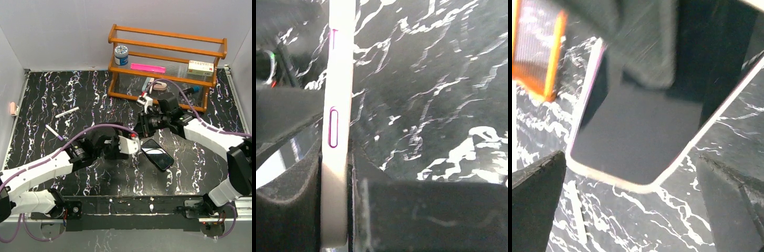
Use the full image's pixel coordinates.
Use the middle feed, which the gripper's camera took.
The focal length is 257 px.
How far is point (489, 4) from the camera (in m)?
0.222
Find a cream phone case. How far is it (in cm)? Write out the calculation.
Position in the image: (340, 87)
Edges: (324, 107), (350, 108)
Span in the image = sqrt((350 - 324)^2 + (108 - 107)^2) = 26 px
Real span ≈ 1.2 cm
Distance from the camera = focal length * real span / span in the image = 257 * 1.2 / 26 = 11.9 cm
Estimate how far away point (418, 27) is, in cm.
27.3
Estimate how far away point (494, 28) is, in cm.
22.0
